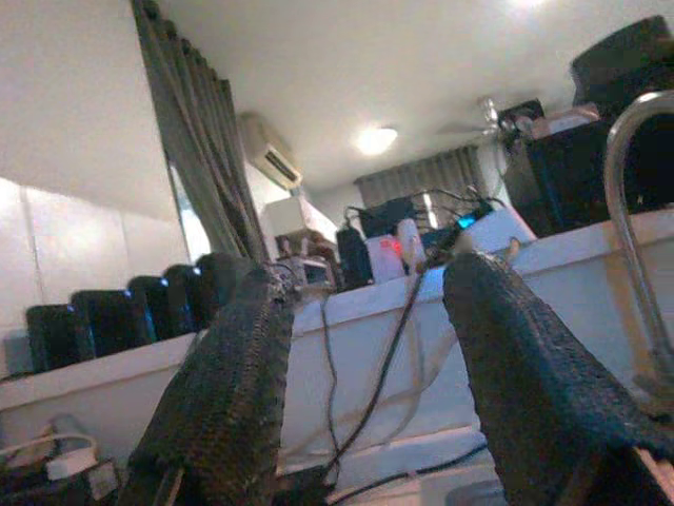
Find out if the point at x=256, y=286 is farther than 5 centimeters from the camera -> Yes.
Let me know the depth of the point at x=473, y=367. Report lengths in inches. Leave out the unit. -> 3
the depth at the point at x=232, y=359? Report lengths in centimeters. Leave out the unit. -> 7
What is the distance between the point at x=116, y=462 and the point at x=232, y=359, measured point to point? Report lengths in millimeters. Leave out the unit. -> 643
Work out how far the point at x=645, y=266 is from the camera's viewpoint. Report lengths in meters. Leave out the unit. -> 0.44
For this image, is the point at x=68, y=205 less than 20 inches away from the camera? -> No.
